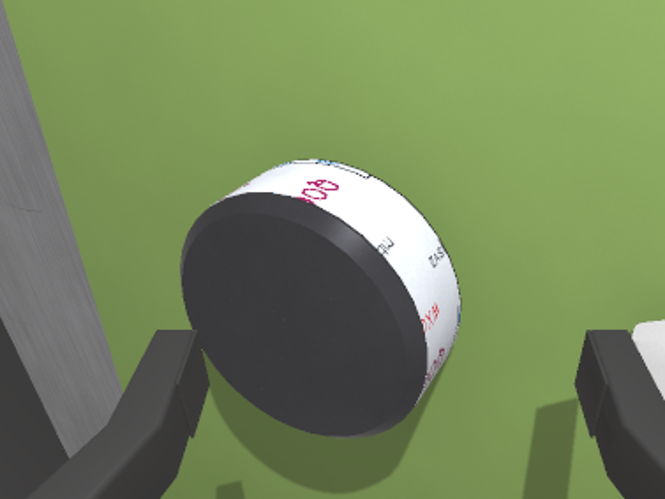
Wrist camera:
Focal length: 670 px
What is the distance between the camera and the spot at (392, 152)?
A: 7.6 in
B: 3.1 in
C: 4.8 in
A
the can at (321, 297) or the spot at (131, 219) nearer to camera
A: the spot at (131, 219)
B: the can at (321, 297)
B
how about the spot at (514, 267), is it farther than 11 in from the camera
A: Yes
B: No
B
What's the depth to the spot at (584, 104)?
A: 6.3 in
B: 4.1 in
A
